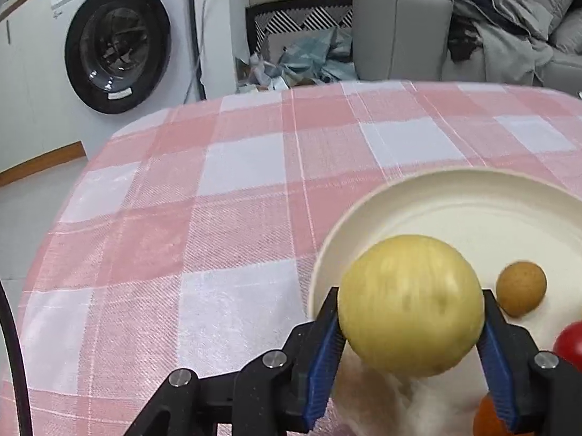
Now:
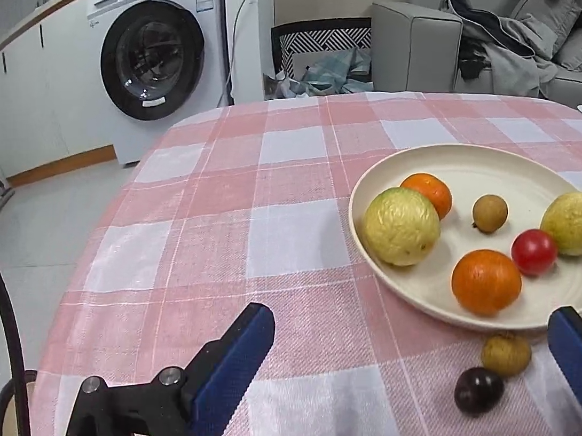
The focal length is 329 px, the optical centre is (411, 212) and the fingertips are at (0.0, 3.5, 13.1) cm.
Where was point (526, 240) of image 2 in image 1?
[577, 338]
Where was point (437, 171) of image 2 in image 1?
[441, 209]
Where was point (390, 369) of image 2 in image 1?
out of view
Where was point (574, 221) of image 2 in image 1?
out of view
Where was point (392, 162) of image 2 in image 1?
[379, 200]
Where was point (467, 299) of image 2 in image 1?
out of view
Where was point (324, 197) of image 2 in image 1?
[279, 255]
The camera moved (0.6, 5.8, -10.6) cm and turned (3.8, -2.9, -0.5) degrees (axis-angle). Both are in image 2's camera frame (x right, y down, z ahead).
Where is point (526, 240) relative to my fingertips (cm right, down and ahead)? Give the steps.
Same point in image 1: (577, 338)
Lens distortion: too large to triangulate
Depth by eye ≈ 24.7 cm
Right of the camera ≈ 9.0 cm
Down from the camera ≈ 2.2 cm
From the fingertips = (right, down, depth) − fingertips = (9.0, 2.2, 24.7) − (0.0, 3.5, 13.1) = (9.0, -1.3, 11.6) cm
Between the fingers? no
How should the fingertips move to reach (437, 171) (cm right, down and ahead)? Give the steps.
Same point in image 1: (441, 209)
Lens distortion: small
With the camera's turn undone = (441, 209) rotated by (-3.8, 2.9, 0.5) degrees = (458, 231)
Disparity in y = 231 − 171 = 60 px
Pixels from centre = 231 − 212 = 19 px
Depth = (focal length × move down − pixels from centre × move ahead) ÷ disparity = (329 × 5.8 − 19 × (-10.6)) ÷ 60 = (1908.2 − (-201.4)) ÷ 60 = 2109.6 ÷ 60 = 35.2 cm
Right of the camera = (x − centre x) × depth ÷ focal length = (437 − 411) × 35.2 ÷ 329 = 2.8 cm
Down from the camera = (y − centre y) × depth ÷ focal length = (171 − 212) × 35.2 ÷ 329 = -4.4 cm
From the fingertips = (right, down, depth) − fingertips = (2.8, -4.4, 35.2) − (0.0, 3.5, 13.1) = (2.8, -7.9, 22.1) cm
Between the fingers? no
